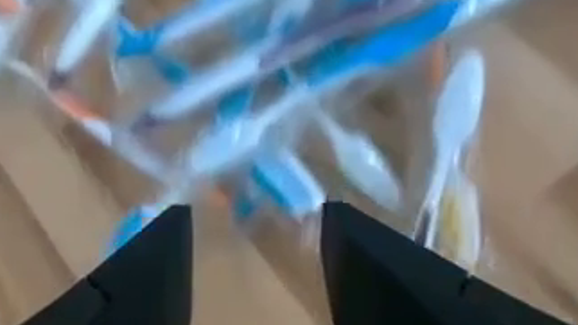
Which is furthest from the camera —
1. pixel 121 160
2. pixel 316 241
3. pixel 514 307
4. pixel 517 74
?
pixel 121 160

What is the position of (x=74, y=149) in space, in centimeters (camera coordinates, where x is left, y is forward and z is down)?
(10.4, 27.2, -0.6)

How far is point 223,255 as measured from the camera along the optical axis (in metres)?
0.245

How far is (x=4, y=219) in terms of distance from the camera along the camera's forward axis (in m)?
0.294

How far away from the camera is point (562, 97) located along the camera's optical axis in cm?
20.4

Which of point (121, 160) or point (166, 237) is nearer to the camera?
point (166, 237)

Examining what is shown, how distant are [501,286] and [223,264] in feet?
0.344

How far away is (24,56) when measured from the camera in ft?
0.907

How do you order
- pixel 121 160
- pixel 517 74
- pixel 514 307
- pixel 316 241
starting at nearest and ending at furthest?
pixel 514 307 < pixel 517 74 < pixel 316 241 < pixel 121 160

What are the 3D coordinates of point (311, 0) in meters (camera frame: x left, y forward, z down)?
(-0.008, 0.209, -0.058)

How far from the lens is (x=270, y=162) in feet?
0.695

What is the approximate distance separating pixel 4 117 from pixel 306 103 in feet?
0.575

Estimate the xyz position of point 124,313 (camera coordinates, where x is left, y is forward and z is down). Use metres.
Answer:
(0.018, 0.064, 0.017)

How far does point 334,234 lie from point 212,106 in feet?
0.441

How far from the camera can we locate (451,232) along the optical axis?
0.684 feet

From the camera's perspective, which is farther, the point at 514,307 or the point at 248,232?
the point at 248,232

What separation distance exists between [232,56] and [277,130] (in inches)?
1.37

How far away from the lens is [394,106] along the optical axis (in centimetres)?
22.0

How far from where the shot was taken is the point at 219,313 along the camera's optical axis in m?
0.249

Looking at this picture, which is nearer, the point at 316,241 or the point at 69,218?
the point at 316,241

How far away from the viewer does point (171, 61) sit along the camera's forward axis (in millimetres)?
233

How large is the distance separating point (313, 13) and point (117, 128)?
100 mm

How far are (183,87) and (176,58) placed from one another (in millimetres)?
24
